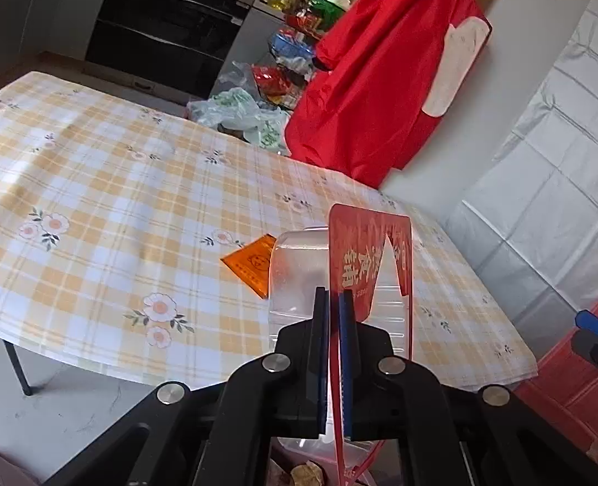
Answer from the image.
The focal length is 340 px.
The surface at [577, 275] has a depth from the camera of 76.9 cm.
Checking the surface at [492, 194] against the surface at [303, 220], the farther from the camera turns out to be the surface at [492, 194].
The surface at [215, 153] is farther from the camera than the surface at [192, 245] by 22.0 cm.
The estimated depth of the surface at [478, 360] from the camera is 53.5 cm.
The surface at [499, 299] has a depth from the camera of 95.2 cm.
